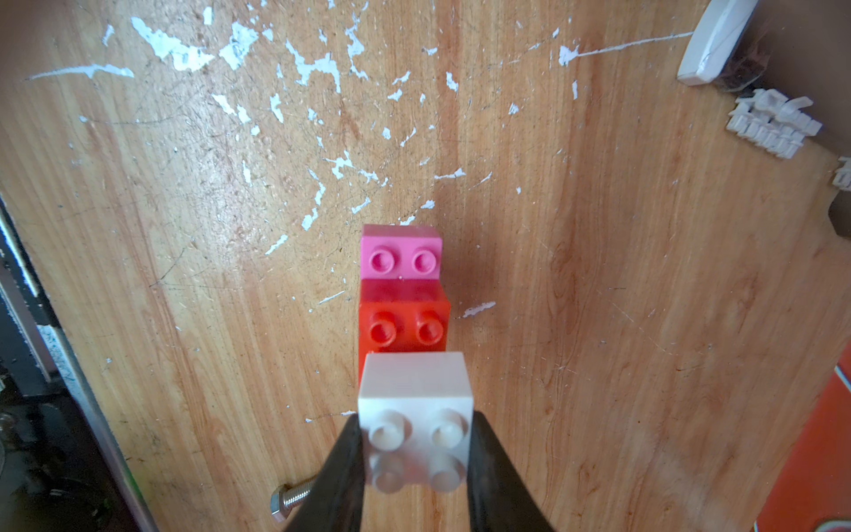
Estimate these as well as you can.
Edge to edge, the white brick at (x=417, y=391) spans 3.2 cm.
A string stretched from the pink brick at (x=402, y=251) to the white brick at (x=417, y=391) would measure 5.0 cm.
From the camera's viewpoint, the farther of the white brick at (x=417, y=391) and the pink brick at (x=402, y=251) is the pink brick.
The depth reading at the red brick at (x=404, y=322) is 10.7 cm.
